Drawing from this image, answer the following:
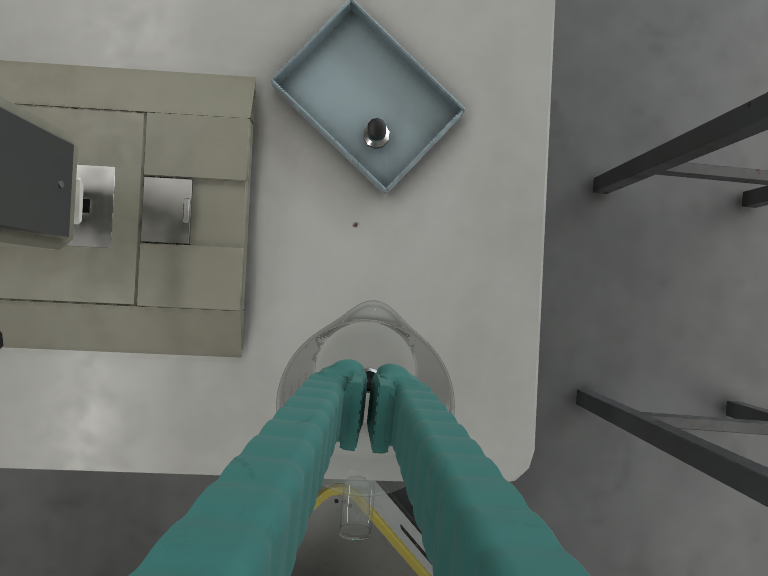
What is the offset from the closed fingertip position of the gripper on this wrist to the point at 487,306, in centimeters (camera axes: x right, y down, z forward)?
(11.2, -5.2, 17.8)

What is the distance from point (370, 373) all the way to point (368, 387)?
0.015 metres

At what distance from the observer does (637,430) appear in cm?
96.6

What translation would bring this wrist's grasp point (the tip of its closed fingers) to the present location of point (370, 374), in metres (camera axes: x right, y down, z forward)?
(0.002, -0.015, 0.011)

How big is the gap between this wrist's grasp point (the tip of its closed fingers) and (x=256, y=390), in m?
0.204

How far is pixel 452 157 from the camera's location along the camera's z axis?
0.472m

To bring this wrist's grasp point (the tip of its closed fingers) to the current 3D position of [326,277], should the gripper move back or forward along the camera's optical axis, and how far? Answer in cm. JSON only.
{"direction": "forward", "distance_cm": 17.2}

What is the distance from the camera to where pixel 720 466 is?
74.1cm

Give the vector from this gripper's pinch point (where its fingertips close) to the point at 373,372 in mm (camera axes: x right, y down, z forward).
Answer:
(4, -17, 11)

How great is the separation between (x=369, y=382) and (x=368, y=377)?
0.014m

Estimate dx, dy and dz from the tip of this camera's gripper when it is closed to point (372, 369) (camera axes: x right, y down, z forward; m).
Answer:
(0.003, -0.018, 0.012)

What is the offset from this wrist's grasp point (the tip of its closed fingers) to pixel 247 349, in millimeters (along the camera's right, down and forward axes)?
(-121, -11, 168)

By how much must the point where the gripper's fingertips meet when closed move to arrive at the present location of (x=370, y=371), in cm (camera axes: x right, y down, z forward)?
(0.2, -1.7, 1.1)

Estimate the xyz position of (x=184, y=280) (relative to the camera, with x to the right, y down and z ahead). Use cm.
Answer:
(-18.4, -0.7, 44.5)

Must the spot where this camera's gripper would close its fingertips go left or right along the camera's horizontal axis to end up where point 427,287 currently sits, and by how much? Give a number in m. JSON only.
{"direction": "right", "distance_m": 0.053}

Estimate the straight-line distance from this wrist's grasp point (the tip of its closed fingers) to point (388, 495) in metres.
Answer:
0.935

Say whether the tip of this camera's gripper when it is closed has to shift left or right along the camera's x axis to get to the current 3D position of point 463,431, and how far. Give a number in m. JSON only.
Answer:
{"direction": "right", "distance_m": 0.042}

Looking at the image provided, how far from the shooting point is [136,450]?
1.504 ft

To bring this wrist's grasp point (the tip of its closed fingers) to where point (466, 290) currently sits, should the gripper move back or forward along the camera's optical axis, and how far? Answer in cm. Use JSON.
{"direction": "forward", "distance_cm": 17.7}
